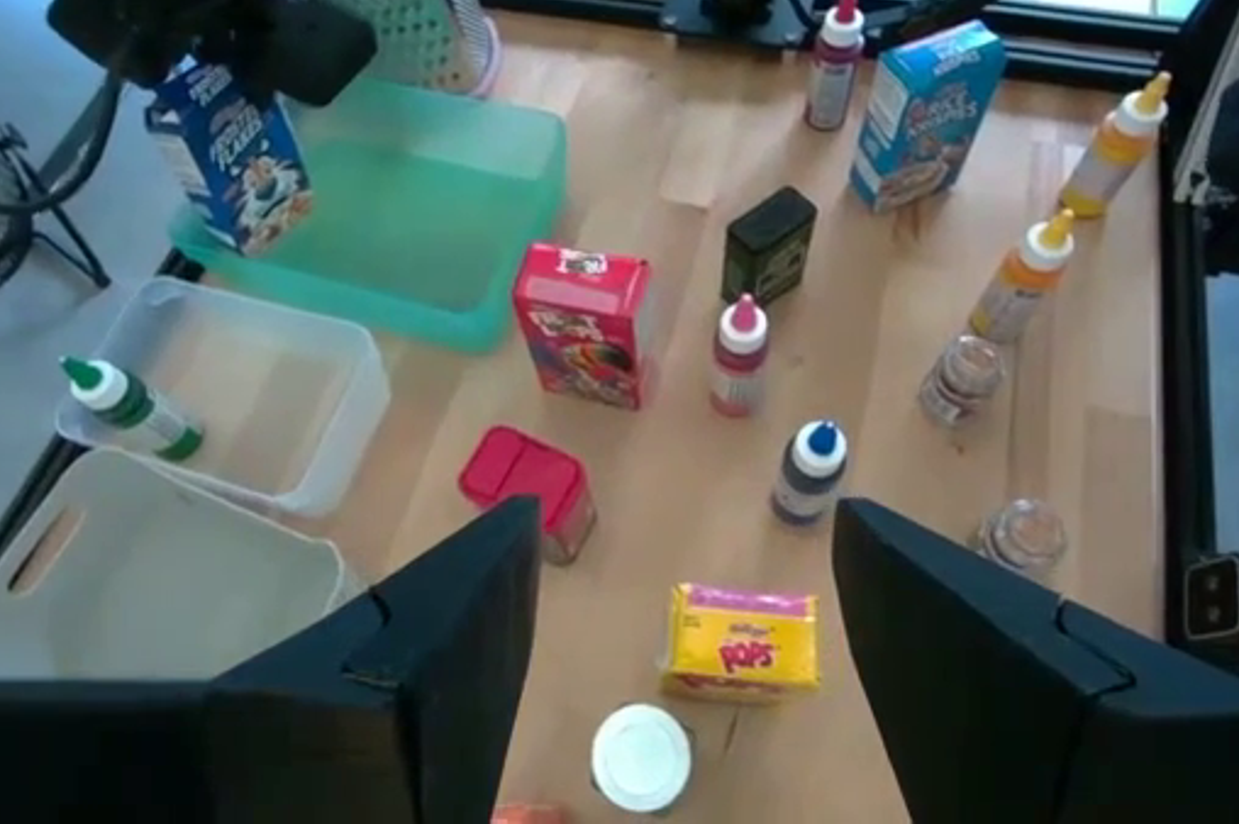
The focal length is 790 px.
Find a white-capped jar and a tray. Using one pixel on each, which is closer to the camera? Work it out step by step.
White-capped jar: at (642, 752), depth ≈ 35.5 cm
Tray: at (410, 215), depth ≈ 64.4 cm
Depths: 35.5 < 64.4
Closer: white-capped jar
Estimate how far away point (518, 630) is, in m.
0.090
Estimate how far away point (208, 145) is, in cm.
49.9
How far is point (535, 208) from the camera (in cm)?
57.8
